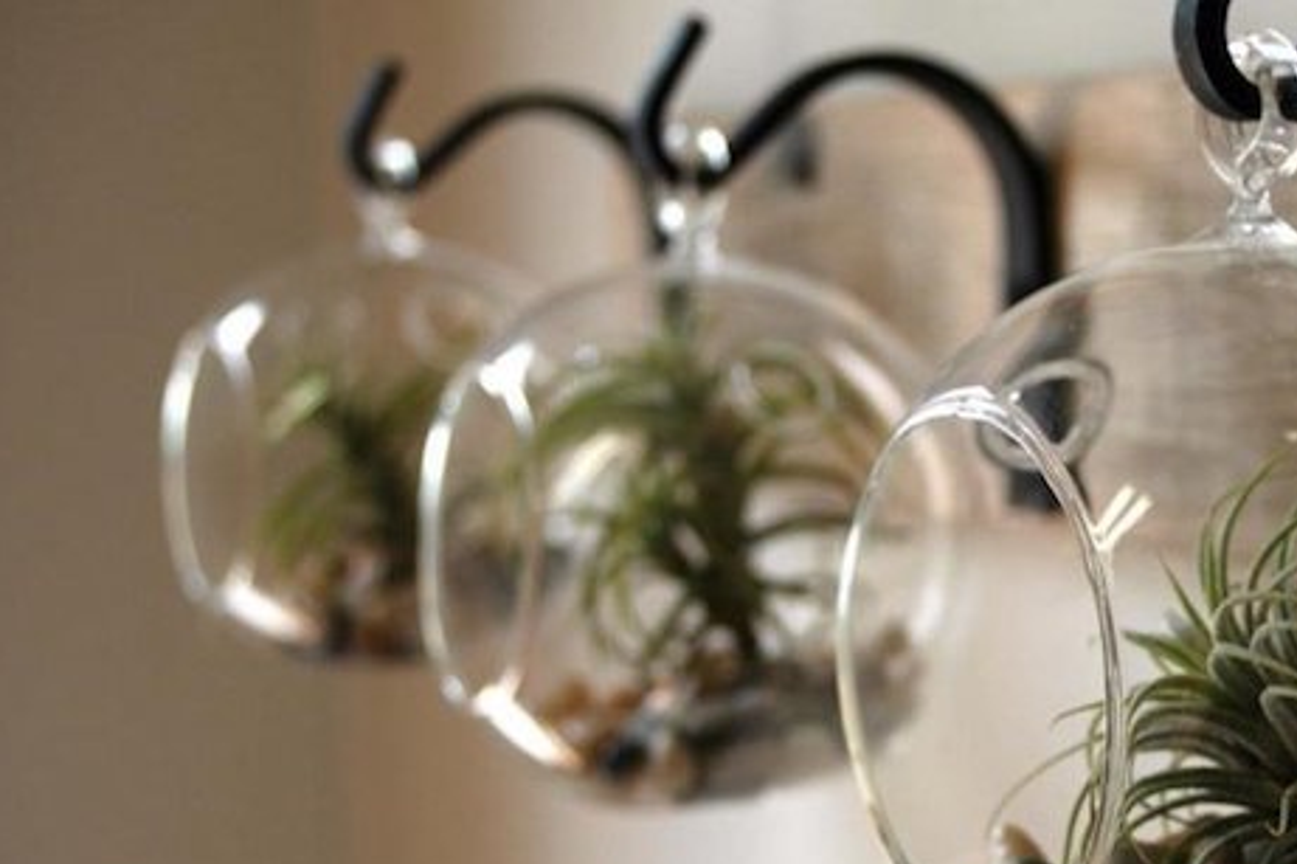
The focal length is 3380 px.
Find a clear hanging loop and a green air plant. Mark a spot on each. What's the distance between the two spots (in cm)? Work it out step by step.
Clear hanging loop: pixel (1267, 133), depth: about 44.5 cm
Green air plant: pixel (1295, 704), depth: about 42.4 cm
Difference across the image: about 7.4 cm
Depth difference = 44.5 - 42.4 = 2.1 cm
Straight-line distance = sqrt(difference across the image^2 + depth difference^2) = sqrt(7.4^2 + 2.1^2) = 7.7 cm
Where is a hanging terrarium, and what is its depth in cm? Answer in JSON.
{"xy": [665, 522], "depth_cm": 62.8}
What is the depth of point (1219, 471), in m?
0.45
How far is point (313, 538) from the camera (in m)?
0.75
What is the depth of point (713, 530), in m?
0.63
